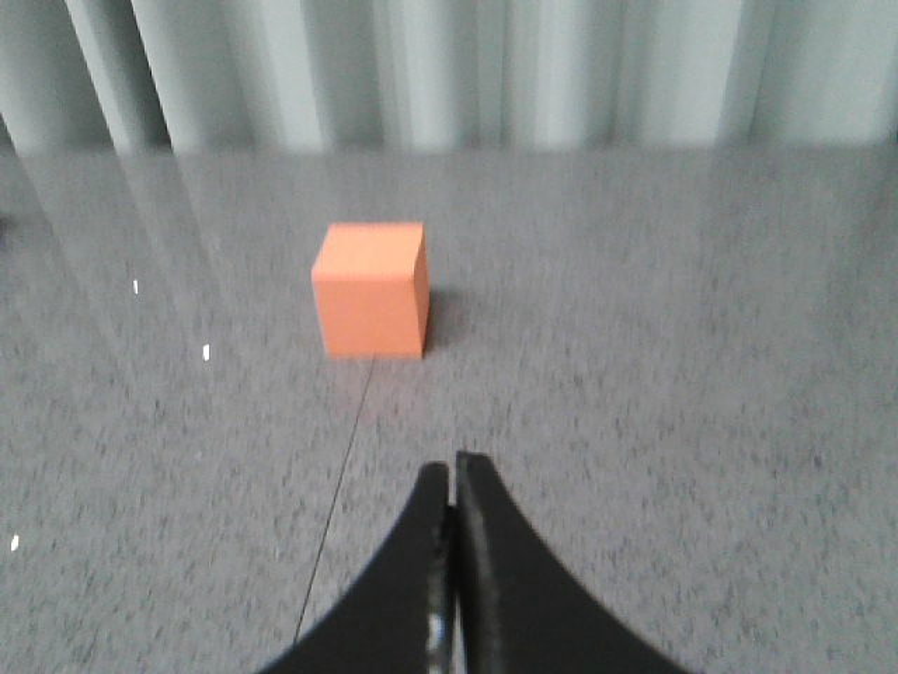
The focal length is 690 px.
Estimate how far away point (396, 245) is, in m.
0.42
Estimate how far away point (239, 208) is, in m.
0.59
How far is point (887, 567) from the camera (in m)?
0.30
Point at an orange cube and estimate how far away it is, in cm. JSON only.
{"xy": [369, 273], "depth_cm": 39.3}
